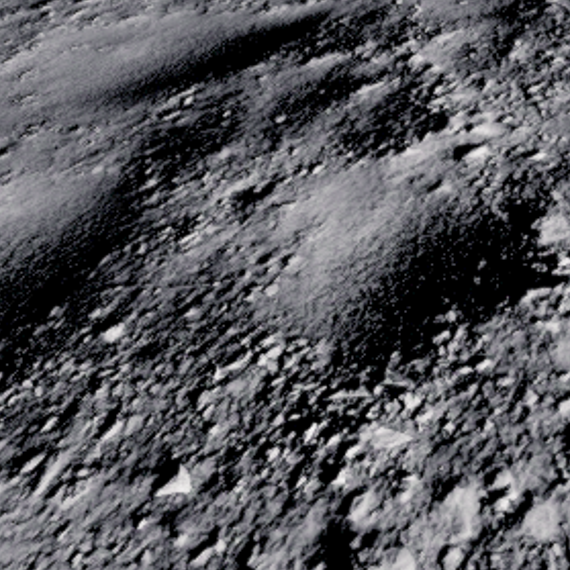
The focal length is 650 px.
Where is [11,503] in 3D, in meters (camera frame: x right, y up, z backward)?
(-0.53, -0.42, -1.41)

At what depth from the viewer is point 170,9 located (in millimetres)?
3857

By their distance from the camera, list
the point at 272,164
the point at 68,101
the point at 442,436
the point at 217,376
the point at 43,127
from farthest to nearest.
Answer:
the point at 68,101 → the point at 43,127 → the point at 272,164 → the point at 217,376 → the point at 442,436

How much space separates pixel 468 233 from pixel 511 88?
877 millimetres

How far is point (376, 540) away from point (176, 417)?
51 centimetres

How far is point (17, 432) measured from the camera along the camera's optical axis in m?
1.55

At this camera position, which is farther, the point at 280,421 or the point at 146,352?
the point at 146,352

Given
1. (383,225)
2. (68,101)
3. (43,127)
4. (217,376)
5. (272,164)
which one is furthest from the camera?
(68,101)

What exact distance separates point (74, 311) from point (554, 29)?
2206 mm

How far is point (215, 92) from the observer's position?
9.05 feet

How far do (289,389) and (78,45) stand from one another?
9.51 ft

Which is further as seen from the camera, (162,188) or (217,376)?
(162,188)

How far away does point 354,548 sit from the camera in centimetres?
118

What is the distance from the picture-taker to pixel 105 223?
213 centimetres

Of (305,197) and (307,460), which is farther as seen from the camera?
(305,197)

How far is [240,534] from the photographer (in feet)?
4.08

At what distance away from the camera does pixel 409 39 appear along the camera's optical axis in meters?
2.81

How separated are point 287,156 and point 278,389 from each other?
101 centimetres

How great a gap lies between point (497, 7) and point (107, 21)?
232 centimetres

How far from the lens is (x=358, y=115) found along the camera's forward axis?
236 centimetres

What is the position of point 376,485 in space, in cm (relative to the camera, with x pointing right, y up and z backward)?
(17, -36, -125)

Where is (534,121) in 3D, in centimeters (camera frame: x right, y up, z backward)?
(84, 55, -208)

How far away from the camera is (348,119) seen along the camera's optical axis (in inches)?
92.3
